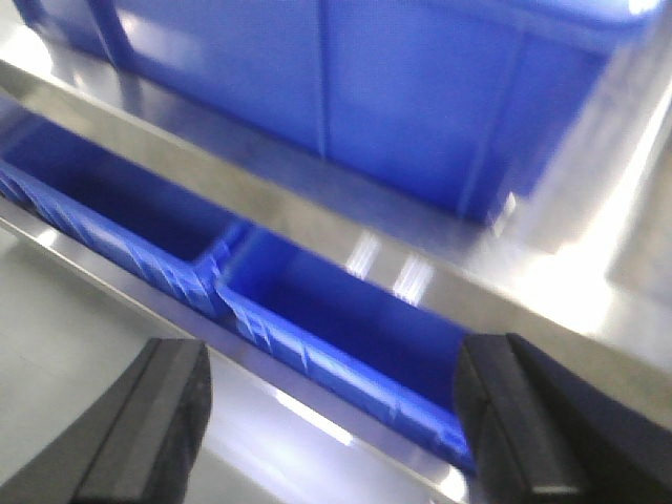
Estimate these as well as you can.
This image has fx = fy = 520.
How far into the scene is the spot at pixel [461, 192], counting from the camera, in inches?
I'd say 12.3in.
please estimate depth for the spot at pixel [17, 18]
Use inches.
Looks like 18.1in.
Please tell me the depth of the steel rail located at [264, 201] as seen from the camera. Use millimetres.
Depth: 360mm.
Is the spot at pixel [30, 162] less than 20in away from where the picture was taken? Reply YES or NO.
NO.
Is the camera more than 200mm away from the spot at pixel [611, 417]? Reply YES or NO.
NO.
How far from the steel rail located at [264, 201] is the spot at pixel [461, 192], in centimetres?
I get 13.4cm.
